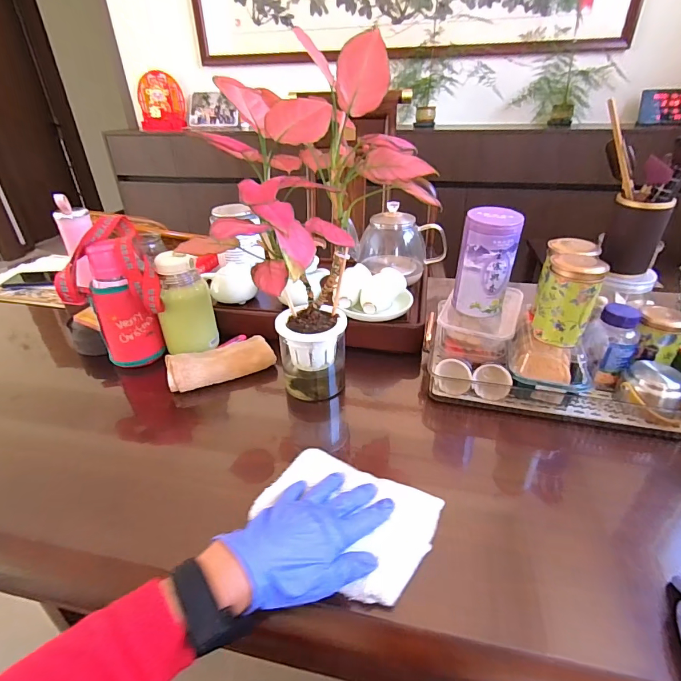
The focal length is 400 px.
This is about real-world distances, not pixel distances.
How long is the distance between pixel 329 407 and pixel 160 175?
6.829ft

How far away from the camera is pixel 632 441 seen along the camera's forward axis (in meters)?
0.56

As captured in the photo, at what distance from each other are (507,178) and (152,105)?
2.05 meters

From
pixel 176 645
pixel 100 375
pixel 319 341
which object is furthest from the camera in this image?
pixel 100 375

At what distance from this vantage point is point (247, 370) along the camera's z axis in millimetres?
665

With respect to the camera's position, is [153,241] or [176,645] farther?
[153,241]

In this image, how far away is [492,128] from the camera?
1.84 metres

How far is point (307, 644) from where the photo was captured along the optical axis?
1.181 feet

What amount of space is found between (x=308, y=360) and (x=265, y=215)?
226mm

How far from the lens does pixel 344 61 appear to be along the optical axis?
46.0 cm

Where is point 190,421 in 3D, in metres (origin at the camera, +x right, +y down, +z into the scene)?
(-0.307, 0.166, 0.812)

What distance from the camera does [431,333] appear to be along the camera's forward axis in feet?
2.14

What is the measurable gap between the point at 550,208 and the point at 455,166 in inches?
20.03

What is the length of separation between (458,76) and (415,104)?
229 mm

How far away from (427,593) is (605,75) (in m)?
2.47

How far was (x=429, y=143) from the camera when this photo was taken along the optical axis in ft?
6.38

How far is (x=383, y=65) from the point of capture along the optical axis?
17.91 inches

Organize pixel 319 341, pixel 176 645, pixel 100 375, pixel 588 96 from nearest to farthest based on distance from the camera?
pixel 176 645
pixel 319 341
pixel 100 375
pixel 588 96

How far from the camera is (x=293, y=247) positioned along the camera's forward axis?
45.8 centimetres

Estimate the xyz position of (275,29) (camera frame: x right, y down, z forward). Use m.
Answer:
(-0.342, -1.622, 2.070)

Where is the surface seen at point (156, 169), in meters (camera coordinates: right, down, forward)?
(-1.007, -0.935, 2.166)

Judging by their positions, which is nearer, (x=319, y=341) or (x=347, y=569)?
(x=347, y=569)

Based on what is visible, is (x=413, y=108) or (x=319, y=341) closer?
(x=319, y=341)
